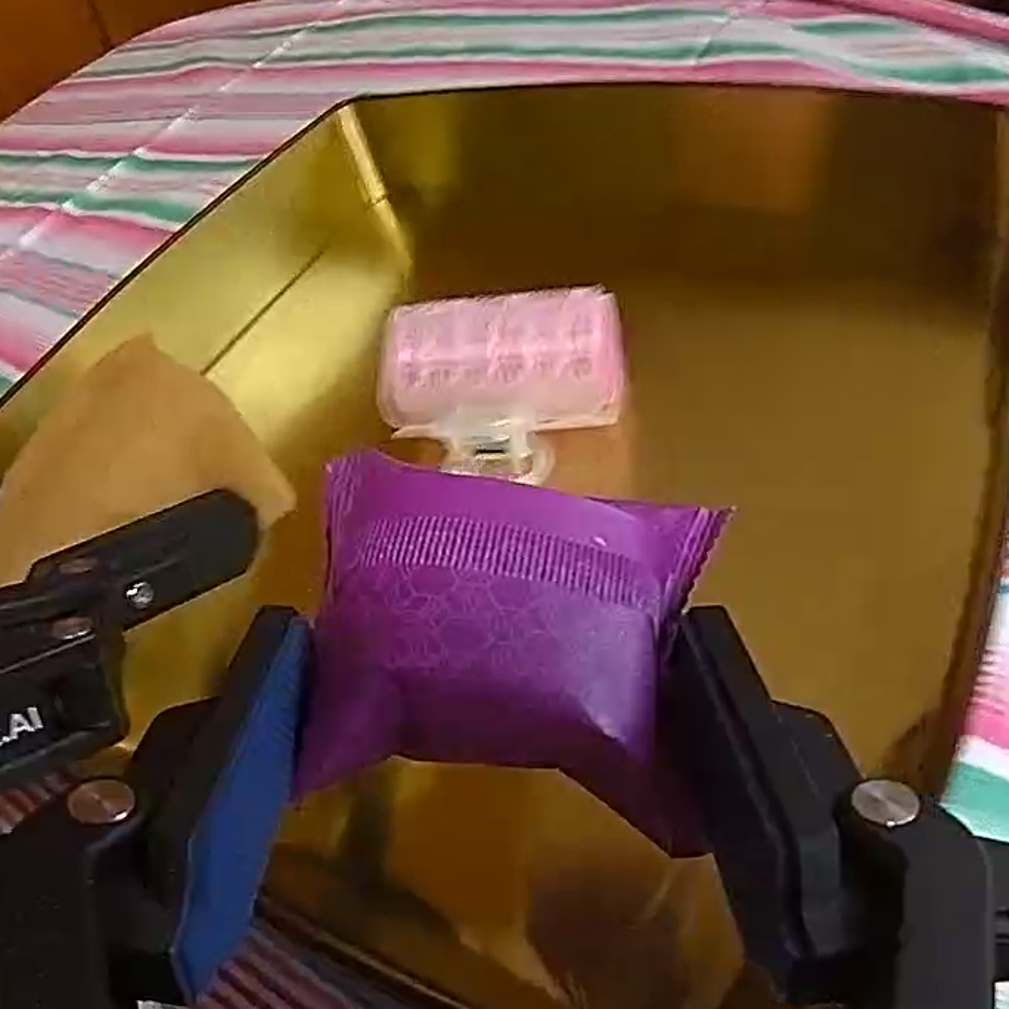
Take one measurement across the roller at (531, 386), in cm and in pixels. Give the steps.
Physical size ≈ 7.1 cm
Edge pixels: (376, 400), (626, 378)
Apparent size = √((626 - 376)² + (400 - 378)²) = 251 px
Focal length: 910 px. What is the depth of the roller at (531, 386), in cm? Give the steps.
Depth = focal length × physical size / apparent size = 910 × 7.1 / 251 = 25.7 cm
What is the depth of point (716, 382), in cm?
26.4
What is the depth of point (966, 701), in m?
0.125
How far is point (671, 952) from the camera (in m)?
0.149
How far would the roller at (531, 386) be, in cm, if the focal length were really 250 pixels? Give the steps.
Depth = focal length × physical size / apparent size = 250 × 7.1 / 251 = 7.1 cm
